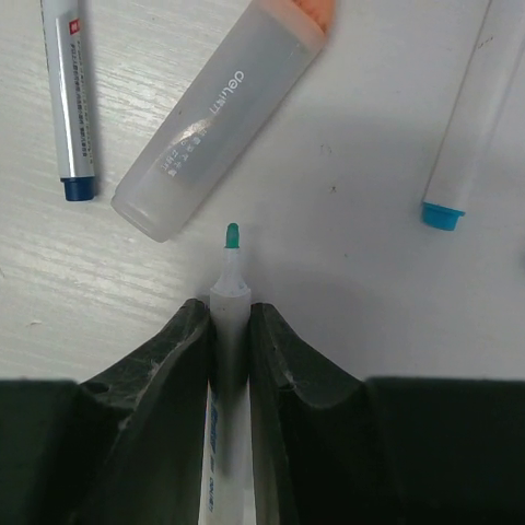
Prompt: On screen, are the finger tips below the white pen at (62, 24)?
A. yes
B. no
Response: A

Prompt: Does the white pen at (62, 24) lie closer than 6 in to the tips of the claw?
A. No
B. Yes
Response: B

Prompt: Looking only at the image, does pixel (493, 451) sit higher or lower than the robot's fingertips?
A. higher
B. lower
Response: B

